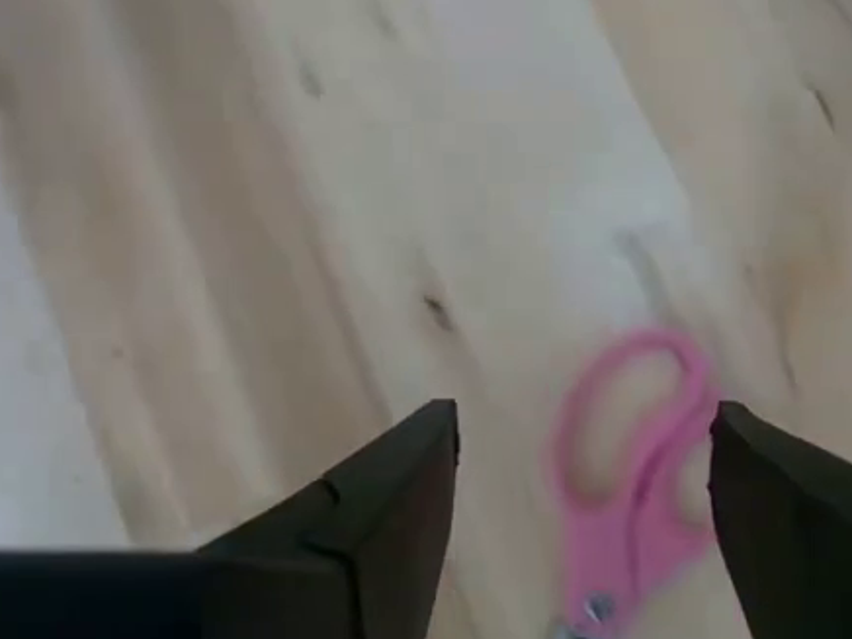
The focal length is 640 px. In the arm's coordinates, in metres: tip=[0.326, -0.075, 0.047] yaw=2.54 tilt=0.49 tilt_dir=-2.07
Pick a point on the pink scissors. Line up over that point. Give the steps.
Pink scissors: pixel (628, 538)
Where the gripper would land: (570, 420)
Offset right in the picture ≈ 0.015 m
Offset up in the picture ≈ -0.030 m
Picture right, in the arm's axes = (cos(yaw), sin(yaw)) = (cos(2.54), sin(2.54)) = (-0.824, 0.566)
Picture up, in the arm's axes = (-sin(yaw), cos(yaw)) = (-0.566, -0.824)
Move = offset right × picture right + offset up × picture up = 0.015 × (-0.824, 0.566) + (-0.030) × (-0.566, -0.824) = (0.005, 0.033) m
New position = tip + move = (0.326, -0.075) + (0.005, 0.033) = (0.331, -0.042) m
Distance to move = √(0.005² + 0.033²) = 0.033 m
Lined up before moving (within 0.02 m)? 0.033 ≥ 0.02, so no
